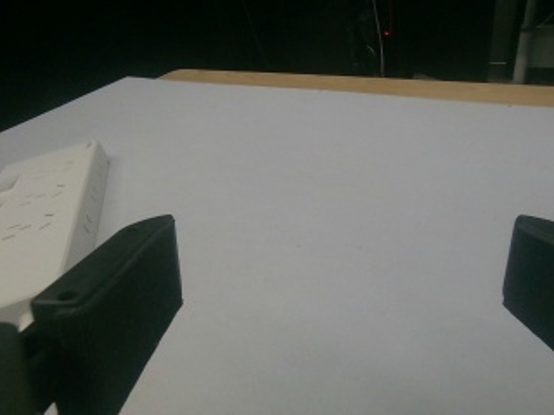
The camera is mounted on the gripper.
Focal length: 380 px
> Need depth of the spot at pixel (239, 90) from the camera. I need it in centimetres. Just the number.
49.6
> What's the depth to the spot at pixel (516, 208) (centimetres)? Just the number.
22.1
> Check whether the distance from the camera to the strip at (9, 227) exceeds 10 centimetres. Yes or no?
yes
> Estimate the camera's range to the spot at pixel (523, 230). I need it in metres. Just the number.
0.081
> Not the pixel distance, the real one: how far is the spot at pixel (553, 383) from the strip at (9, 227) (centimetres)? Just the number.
32.3
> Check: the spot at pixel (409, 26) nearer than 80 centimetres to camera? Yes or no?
no
